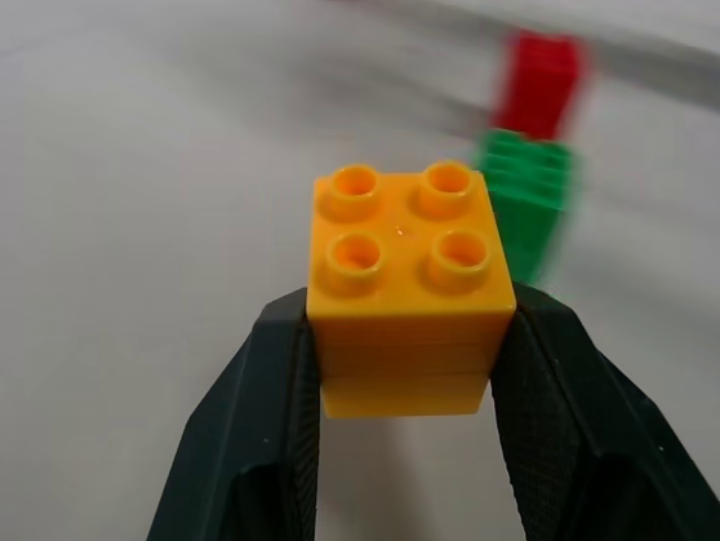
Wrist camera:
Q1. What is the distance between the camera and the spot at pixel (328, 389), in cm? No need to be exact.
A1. Seen from the camera, the spot at pixel (328, 389) lies at a depth of 9 cm.

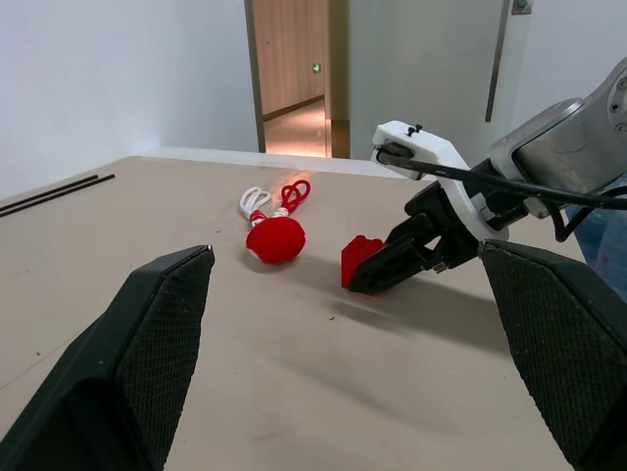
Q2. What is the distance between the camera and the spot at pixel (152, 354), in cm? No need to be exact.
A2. Seen from the camera, the spot at pixel (152, 354) lies at a depth of 7 cm.

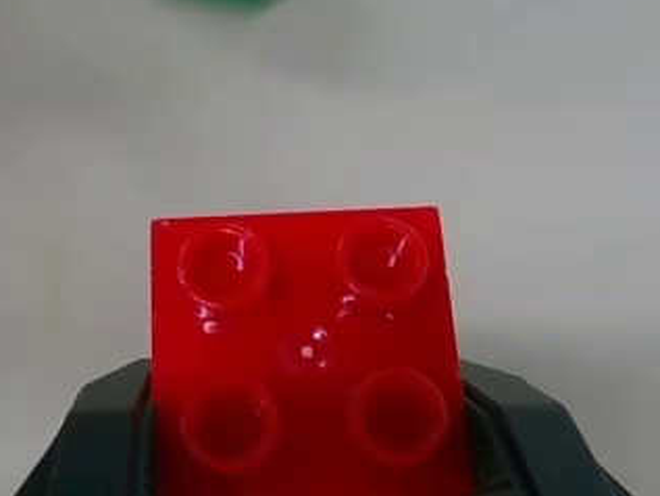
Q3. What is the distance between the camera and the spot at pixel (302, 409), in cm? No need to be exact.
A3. Seen from the camera, the spot at pixel (302, 409) lies at a depth of 8 cm.

